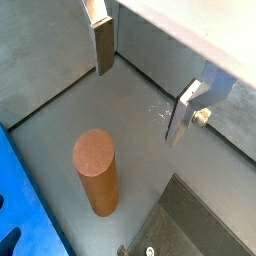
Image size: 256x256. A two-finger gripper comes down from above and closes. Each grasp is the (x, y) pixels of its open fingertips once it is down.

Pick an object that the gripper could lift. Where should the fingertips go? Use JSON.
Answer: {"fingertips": [[70, 182], [124, 158]]}

